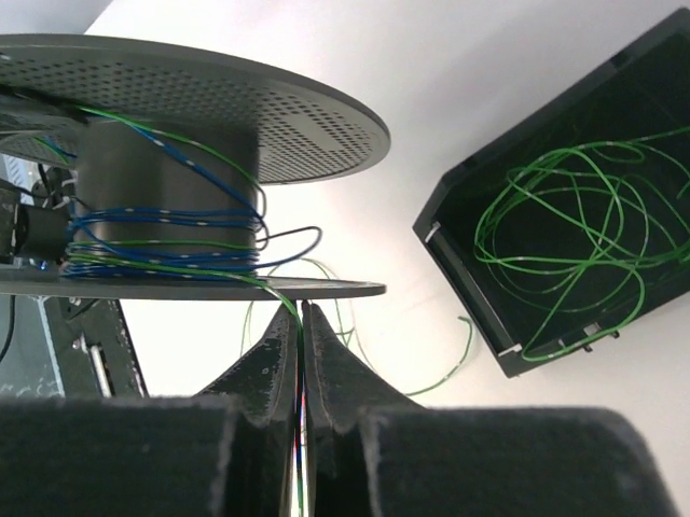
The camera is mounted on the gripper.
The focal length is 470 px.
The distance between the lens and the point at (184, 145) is 17.2cm.
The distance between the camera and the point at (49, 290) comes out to 11.4cm.
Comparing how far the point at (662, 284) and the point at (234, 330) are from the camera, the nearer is the point at (662, 284).
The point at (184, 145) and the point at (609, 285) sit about 27.1cm from each other.
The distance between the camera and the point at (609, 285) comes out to 30.7cm.
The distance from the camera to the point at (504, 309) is 30.0cm.
